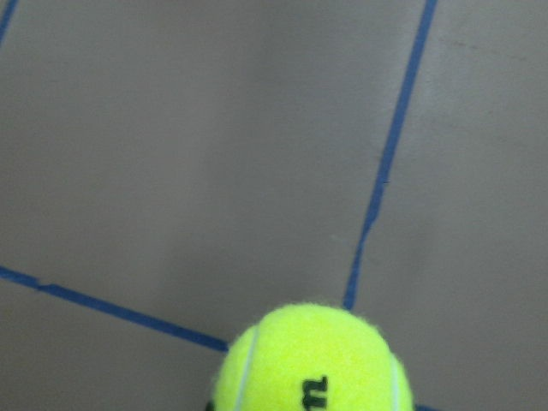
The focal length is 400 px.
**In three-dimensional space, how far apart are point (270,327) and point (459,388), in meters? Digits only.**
0.258

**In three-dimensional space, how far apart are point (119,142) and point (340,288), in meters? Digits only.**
0.249

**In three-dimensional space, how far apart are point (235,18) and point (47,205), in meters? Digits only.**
0.257

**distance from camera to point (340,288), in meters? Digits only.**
0.345

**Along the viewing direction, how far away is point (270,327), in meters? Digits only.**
0.148

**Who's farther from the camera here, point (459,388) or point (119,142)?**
point (119,142)

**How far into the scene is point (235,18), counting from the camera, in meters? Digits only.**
0.391

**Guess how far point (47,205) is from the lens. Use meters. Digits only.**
0.380

